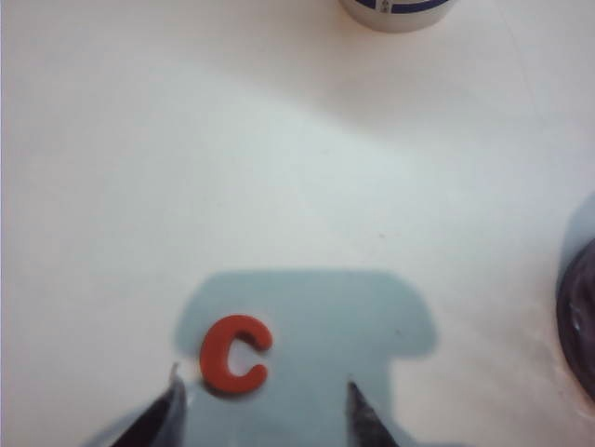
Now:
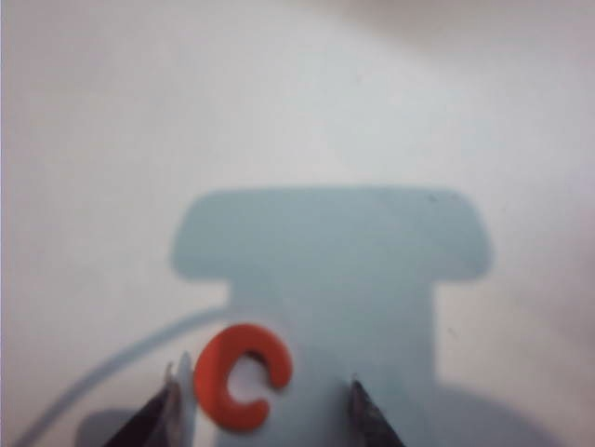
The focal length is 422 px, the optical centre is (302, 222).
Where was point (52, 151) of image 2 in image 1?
[88, 206]
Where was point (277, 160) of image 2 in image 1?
[264, 213]
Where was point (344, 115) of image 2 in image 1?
[314, 181]
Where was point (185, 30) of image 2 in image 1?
[196, 119]
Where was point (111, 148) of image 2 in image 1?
[135, 204]
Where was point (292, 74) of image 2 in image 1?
[275, 152]
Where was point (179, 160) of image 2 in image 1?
[189, 213]
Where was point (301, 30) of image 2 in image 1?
[282, 121]
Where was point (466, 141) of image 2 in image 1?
[402, 199]
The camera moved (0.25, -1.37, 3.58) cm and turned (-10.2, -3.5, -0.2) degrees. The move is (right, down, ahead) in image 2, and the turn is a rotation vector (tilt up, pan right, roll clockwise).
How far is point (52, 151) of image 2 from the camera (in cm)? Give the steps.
In image 1: (88, 206)
Lens distortion: small
Without the rotation = (88, 206) rotated by (10.2, 3.5, 0.2) degrees = (115, 130)
Parallax in x = 115 − 52 = 63 px
Pixels from centre = 115 − 302 = -187 px
Depth = (focal length × move right − pixels from centre × move ahead) / parallax = (422 × 0.25 − (-187) × 3.58) / 63 = (105.5 − (-669.46)) / 63 = 774.96 / 63 = 12.3 cm
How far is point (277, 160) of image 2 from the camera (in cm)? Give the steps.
In image 1: (264, 213)
Lens distortion: small
Without the rotation = (264, 213) rotated by (10.2, 3.5, 0.2) degrees = (290, 137)
Parallax in y = 137 − 160 = -23 px
Pixels from centre = 137 − 222 = -85 px
Depth = (focal length × move down − pixels from centre × move ahead) / parallax = (422 × (-1.37) − (-85) × 3.58) / (-23) = (-578.14 − (-304.3)) / (-23) = -273.84 / (-23) = 11.9 cm
